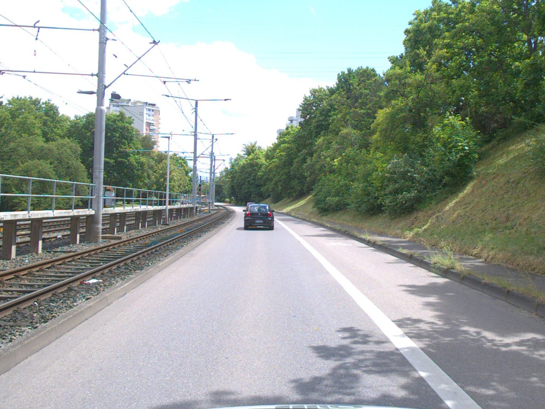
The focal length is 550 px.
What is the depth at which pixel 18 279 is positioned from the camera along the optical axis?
11137mm

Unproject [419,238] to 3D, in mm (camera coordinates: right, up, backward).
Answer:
(5400, -1201, -20092)

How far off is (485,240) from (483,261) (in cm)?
198

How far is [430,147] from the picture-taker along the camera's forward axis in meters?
25.9

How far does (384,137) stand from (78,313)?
24503mm

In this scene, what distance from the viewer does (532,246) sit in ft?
39.9

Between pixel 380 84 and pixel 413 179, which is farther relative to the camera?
pixel 380 84

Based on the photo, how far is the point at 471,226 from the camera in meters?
17.1

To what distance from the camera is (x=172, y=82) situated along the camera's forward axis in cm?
2061

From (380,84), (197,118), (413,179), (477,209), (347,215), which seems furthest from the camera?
(197,118)

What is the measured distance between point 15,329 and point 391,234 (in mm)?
19270

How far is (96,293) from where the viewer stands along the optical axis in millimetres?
8626

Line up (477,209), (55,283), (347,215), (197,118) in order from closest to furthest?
(55,283) < (477,209) < (347,215) < (197,118)

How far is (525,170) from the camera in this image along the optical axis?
1885cm

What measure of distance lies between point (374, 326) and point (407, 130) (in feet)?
88.6

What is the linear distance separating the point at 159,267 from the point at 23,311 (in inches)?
175

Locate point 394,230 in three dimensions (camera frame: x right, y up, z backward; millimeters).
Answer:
(5397, -1110, -24134)

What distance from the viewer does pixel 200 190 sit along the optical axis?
2490 inches

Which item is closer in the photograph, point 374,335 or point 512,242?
point 374,335

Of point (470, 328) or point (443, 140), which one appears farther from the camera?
point (443, 140)

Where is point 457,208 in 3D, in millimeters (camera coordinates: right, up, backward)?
(7160, -133, -21005)

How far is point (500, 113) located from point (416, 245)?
2218 centimetres

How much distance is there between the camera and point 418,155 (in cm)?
2693
